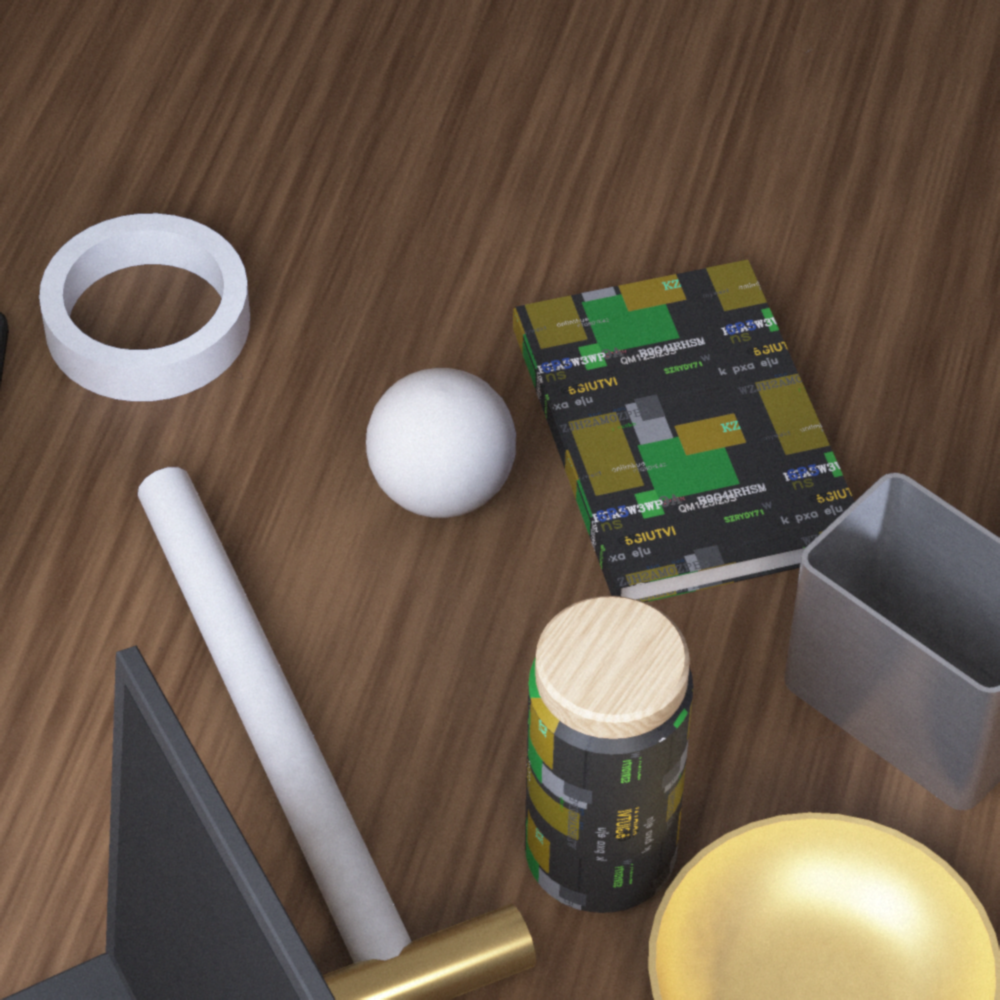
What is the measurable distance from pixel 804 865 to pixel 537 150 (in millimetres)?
438

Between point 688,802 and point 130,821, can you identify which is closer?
point 130,821

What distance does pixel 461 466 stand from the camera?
1.311m

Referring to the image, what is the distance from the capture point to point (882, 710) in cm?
125.7

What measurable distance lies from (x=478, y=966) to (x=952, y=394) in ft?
1.269

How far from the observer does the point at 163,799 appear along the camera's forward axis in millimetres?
1062

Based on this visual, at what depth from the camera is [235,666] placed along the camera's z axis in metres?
1.279

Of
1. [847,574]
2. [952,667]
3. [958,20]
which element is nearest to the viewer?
[952,667]

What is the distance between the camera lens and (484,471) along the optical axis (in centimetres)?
131.8

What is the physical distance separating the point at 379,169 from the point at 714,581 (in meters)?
0.299

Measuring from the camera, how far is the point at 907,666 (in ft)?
4.010

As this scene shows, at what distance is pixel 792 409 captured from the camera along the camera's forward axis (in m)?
1.378

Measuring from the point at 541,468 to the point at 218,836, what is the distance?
1.312ft

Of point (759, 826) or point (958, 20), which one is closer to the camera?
point (759, 826)

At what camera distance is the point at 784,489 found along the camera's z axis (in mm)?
1350

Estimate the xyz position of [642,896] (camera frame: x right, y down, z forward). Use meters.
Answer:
(0.058, 0.163, 1.225)

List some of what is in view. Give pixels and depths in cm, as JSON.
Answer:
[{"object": "bin", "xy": [885, 666], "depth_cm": 123.4}]

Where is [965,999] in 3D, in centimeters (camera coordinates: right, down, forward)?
(18.5, 19.9, 118.9)
